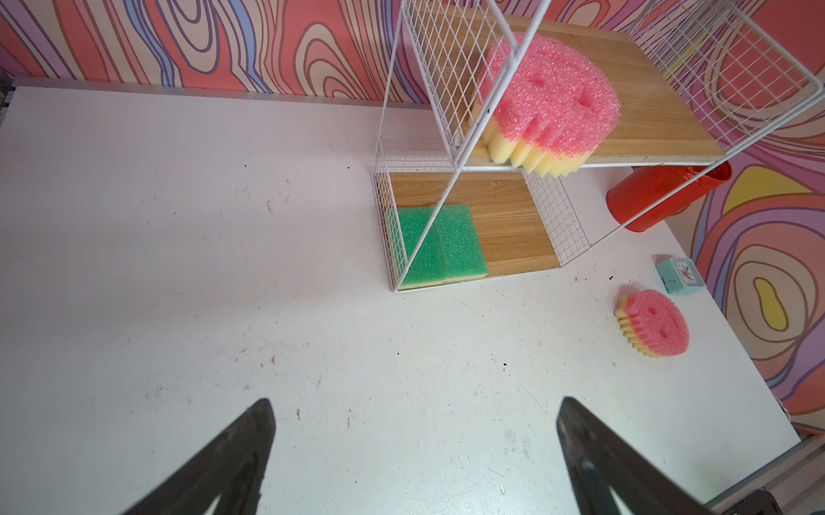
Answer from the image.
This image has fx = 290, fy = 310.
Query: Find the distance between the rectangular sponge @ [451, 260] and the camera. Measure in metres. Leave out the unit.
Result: 0.416
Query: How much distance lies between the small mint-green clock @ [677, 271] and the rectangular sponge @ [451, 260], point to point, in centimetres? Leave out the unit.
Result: 44.9
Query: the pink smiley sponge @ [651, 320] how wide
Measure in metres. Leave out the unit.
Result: 0.101
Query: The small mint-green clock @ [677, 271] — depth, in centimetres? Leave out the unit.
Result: 53.2
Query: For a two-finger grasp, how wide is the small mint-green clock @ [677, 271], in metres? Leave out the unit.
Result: 0.065
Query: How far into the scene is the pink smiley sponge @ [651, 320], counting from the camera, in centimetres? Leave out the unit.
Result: 45.5
